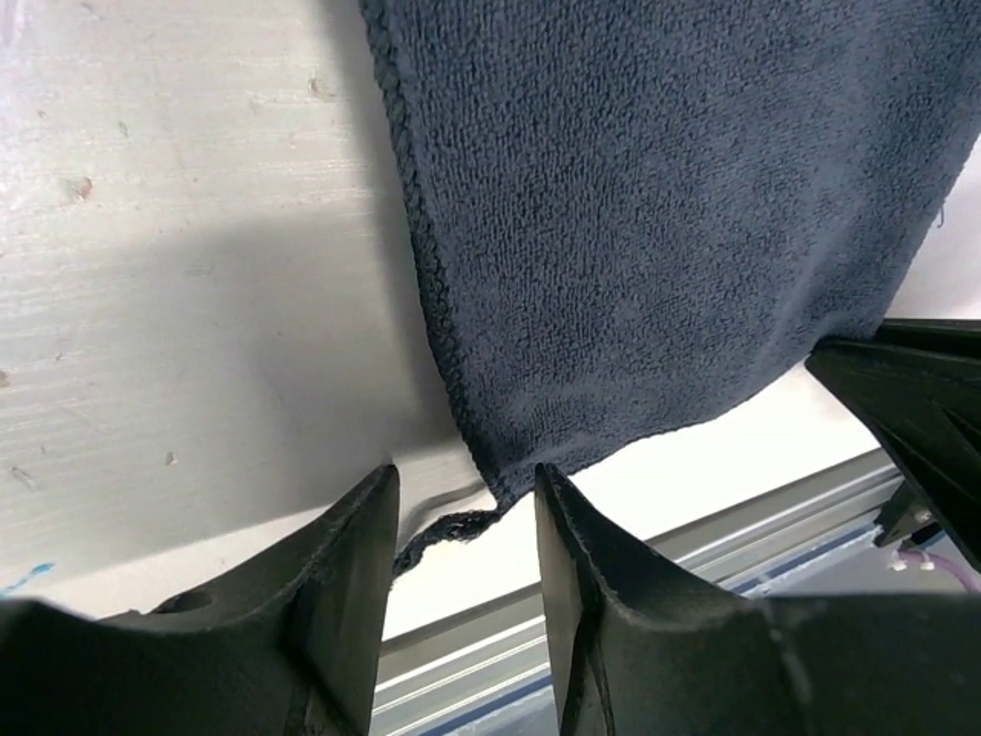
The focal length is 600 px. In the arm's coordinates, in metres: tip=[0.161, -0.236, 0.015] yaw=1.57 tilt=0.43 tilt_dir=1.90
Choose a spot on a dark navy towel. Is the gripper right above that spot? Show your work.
Dark navy towel: at (666, 192)
Where the gripper would land: (455, 448)
Gap right in the picture ≈ 0.047 m
Gap up in the picture ≈ 0.064 m
Picture right, in the arm's axes = (cos(yaw), sin(yaw)) = (cos(1.57), sin(1.57)) = (0.001, 1.000)
Picture up, in the arm's axes = (-sin(yaw), cos(yaw)) = (-1.000, 0.001)
Move = gap right × picture right + gap up × picture up = 0.047 × (0.001, 1.000) + 0.064 × (-1.000, 0.001) = (-0.064, 0.047) m
Goal = tip + move = (0.161, -0.236) + (-0.064, 0.047) = (0.097, -0.189) m
Distance to move = √((-0.064)² + 0.047²) = 0.079 m
Lined up (within 0.02 m)? 0.079 ≥ 0.02, so no
